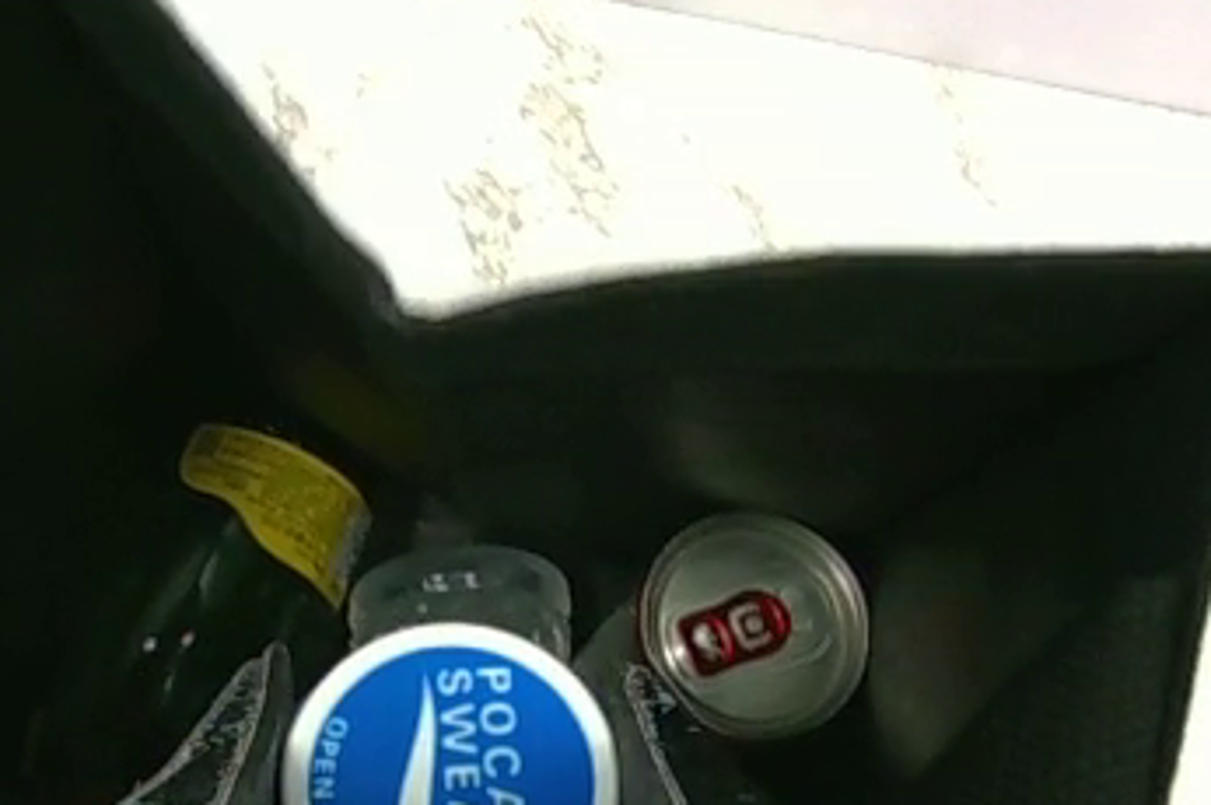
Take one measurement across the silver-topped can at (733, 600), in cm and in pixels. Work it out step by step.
Physical span ≈ 5.1 cm
Edge pixels: (673, 540), (839, 706)
Span in the image = √((839 - 673)² + (706 - 540)²) = 235 px
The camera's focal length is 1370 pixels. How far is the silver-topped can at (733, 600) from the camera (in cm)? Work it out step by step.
Distance = focal length × physical span / span in the image = 1370 × 5.1 / 235 = 29.7 cm
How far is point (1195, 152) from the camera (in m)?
0.550
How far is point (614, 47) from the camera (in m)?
0.534
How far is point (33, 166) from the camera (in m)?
0.242
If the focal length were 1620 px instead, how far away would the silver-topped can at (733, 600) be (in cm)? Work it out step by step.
Distance = focal length × physical span / span in the image = 1620 × 5.1 / 235 = 35.2 cm
